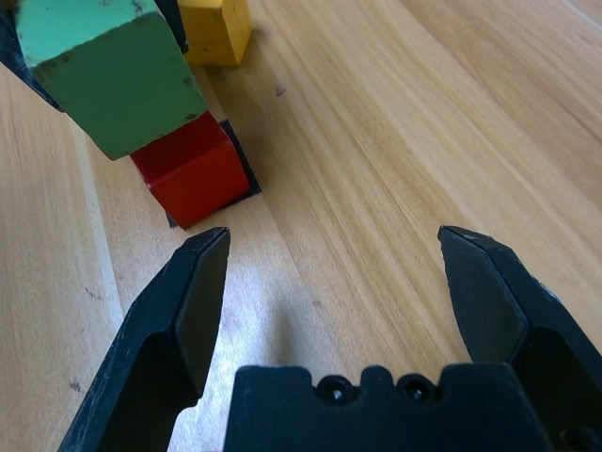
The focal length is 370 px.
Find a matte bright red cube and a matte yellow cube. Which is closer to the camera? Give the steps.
Matte bright red cube: pixel (195, 169), depth ≈ 16.0 cm
Matte yellow cube: pixel (213, 29), depth ≈ 21.6 cm
Depths: 16.0 < 21.6
Closer to the camera: matte bright red cube
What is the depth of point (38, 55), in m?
0.105
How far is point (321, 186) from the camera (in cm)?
19.0
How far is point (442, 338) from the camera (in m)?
0.151
